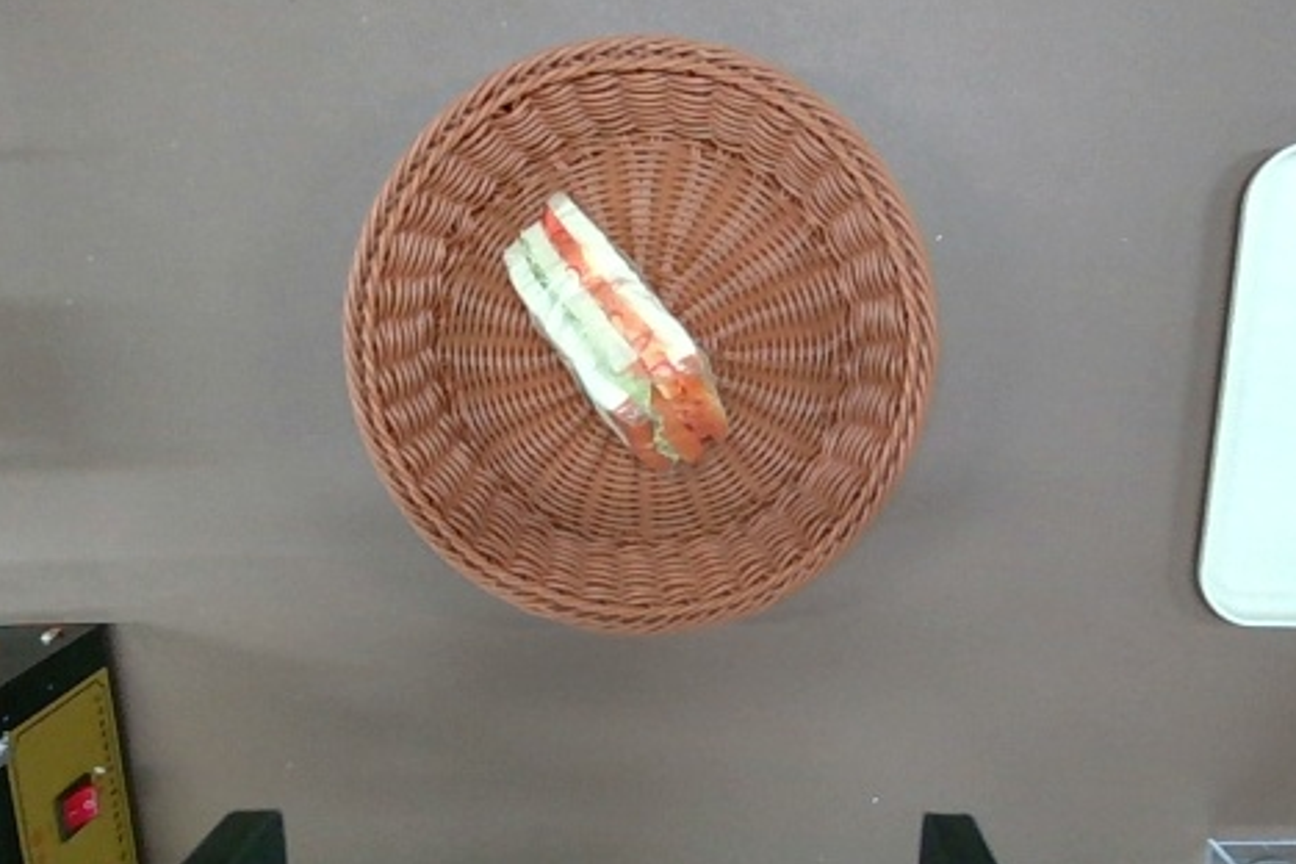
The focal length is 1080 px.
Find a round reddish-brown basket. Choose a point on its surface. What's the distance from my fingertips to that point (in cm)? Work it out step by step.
Where the fingertips would meet: at (612, 829), depth ≈ 16.3 cm
Round reddish-brown basket: at (754, 209), depth ≈ 55.8 cm
Forward = object depth − fingertip depth = 55.8 − 16.3 = 39.5 cm
Right of the fingertips ≈ 4.5 cm
Down from the fingertips ≈ -19.6 cm
Straight-line distance = √(forward² + right² + down²) = √(39.5² + 4.5² + (-19.6)²) = 44.3 cm
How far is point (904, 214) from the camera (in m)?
0.520
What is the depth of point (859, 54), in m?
0.552
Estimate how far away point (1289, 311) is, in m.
0.575
